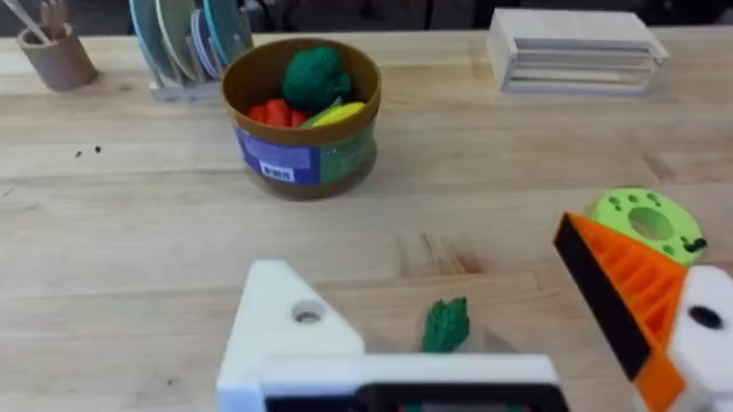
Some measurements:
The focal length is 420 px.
Now find how far pixel (497,88) is from pixel (214,255). (Unit: m) Number only.
Answer: 0.391
what's the real distance pixel (560,262) to pixel (79,17)
(Unit: m) Number only.
Answer: 3.017
Say how far pixel (112,340) is from pixel (45,244). (Unit: m) Number only.
Answer: 0.125
Between pixel (250,177) and pixel (560,262), which is nearer the lens?
Answer: pixel (560,262)
Estimate the distance between the camera and pixel (214,255). (Unit: m) Number only.
Answer: 0.366
Which is the far one, pixel (112,340) or pixel (79,17)?
Answer: pixel (79,17)
Estimate the distance between the camera and pixel (45,244). (Unit: m) Number only.
Answer: 0.369
